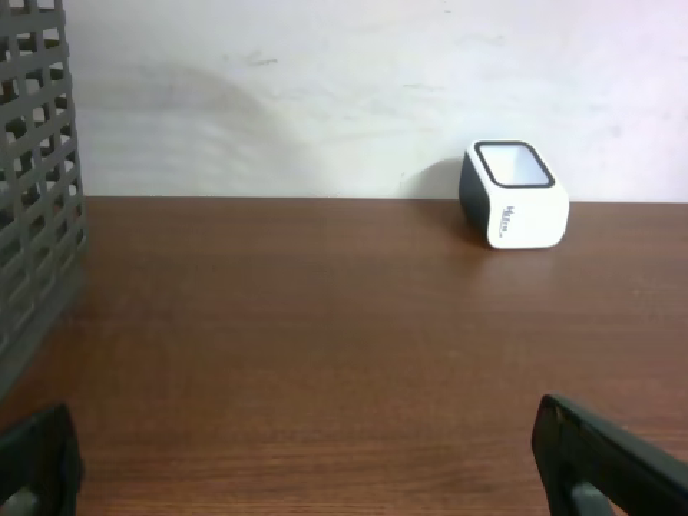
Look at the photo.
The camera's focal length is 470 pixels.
How far off is the spot at (7, 99) from whoever took this picture (centimetres)? A rough figure will do.
Close to 27 cm.

What depth does the camera see the spot at (463, 132) at (centimetres)? A rough figure will do.
It's 61 cm away.

Is the spot at (664, 387) nearer the camera than the spot at (111, 445), or is it the reverse?
The spot at (111, 445) is nearer the lens.

What is the true 3D distance from the spot at (134, 341) to the spot at (463, 132) (centimetres)? A rough figure will do.
Looks like 46 cm.

